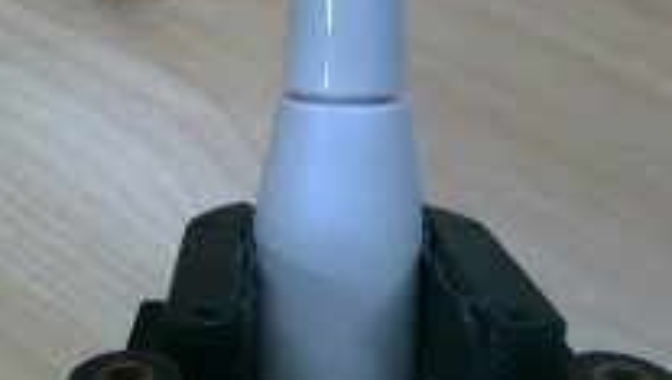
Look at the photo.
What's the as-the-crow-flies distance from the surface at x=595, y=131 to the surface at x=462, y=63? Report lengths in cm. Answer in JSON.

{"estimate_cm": 4.5}

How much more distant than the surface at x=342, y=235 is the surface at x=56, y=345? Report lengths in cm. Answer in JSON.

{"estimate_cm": 12.0}

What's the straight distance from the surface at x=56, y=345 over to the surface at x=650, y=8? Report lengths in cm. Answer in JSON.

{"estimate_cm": 21.4}

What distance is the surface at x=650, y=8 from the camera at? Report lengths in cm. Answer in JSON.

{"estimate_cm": 23.6}

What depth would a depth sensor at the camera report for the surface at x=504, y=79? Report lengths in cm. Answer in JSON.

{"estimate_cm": 23.0}

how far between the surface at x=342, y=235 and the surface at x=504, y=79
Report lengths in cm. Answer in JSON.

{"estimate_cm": 15.8}

